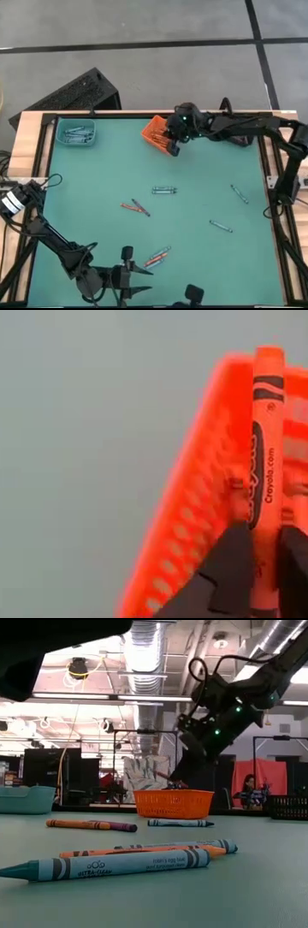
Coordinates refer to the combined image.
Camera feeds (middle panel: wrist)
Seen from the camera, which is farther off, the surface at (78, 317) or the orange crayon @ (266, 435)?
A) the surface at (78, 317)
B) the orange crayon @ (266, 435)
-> A
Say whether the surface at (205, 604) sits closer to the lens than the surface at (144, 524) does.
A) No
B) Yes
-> B
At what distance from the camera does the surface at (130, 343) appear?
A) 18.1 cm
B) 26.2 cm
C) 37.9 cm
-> B
